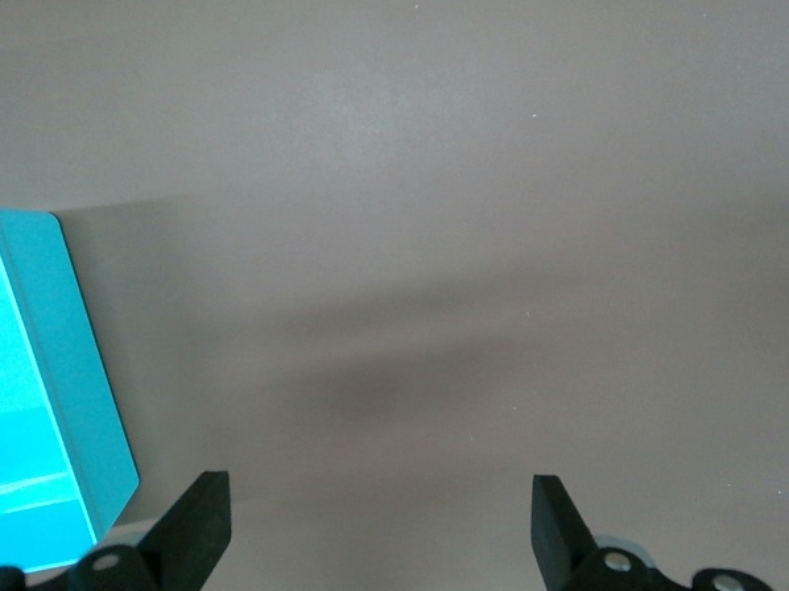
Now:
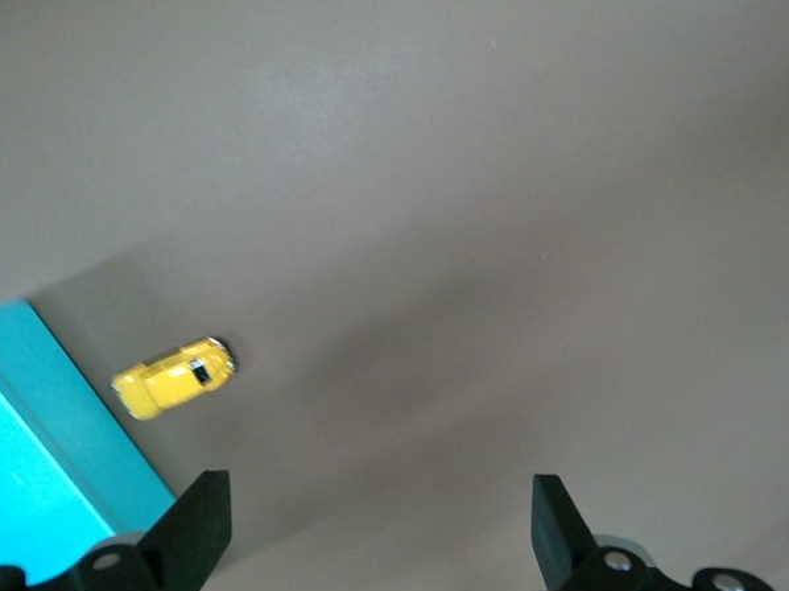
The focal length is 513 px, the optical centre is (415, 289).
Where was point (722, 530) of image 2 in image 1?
out of view
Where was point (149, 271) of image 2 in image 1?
[173, 223]
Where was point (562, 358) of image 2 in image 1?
[520, 410]
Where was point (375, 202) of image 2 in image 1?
[391, 221]
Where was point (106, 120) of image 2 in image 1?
[178, 82]
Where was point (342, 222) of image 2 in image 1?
[357, 230]
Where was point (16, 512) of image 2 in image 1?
out of view
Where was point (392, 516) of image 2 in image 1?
[323, 514]
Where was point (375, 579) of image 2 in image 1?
[289, 570]
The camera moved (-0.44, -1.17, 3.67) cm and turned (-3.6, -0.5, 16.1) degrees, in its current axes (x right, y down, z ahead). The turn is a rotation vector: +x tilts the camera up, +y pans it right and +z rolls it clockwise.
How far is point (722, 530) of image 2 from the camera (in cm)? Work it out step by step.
In image 1: out of view, so can't triangulate
Depth: about 60.8 cm
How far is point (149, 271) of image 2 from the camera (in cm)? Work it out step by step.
In image 1: (173, 223)
Lens distortion: small
With the camera's turn undone = (173, 223) rotated by (3.6, 0.5, -16.1) degrees = (164, 260)
Parallax in x = 164 - 149 = 15 px
Pixels from centre = 164 - 415 = -251 px
Depth = (focal length * move right - pixels from centre * move ahead) / parallax = (513 * (-0.44) - (-251) * 3.67) / 15 = (-225.72 - (-921.17)) / 15 = 695.45 / 15 = 46.4 cm
